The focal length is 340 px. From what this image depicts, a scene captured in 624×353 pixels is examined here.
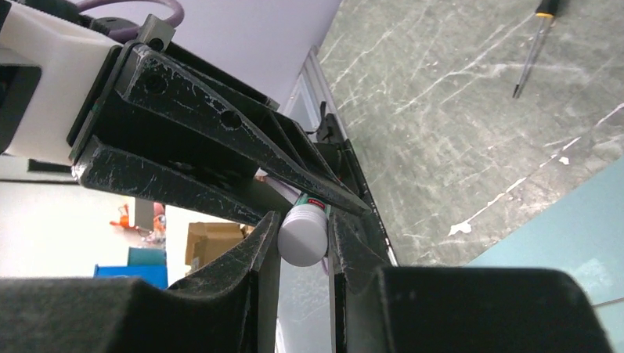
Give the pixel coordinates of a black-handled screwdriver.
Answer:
(550, 1)

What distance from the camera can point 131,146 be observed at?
0.149m

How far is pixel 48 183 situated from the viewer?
3132 mm

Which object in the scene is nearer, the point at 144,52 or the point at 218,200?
the point at 144,52

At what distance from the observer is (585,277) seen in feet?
0.895

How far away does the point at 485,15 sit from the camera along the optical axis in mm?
374

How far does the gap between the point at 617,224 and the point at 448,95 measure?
0.730 ft

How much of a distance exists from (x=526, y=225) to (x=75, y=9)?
38.9 centimetres

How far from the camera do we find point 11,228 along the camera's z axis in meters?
2.789

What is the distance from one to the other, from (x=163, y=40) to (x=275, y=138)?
0.247 feet

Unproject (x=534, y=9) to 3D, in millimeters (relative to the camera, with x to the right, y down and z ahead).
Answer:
(219, -165, 324)

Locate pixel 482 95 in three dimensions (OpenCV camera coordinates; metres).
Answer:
(0.191, -0.091, 0.373)

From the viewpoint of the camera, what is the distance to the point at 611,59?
0.874 ft

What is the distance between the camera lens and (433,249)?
1.408 feet

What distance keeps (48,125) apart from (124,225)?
10.935 ft

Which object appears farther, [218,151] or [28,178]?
[28,178]

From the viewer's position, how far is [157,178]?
15.2 cm

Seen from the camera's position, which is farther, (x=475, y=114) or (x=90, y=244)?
(x=90, y=244)
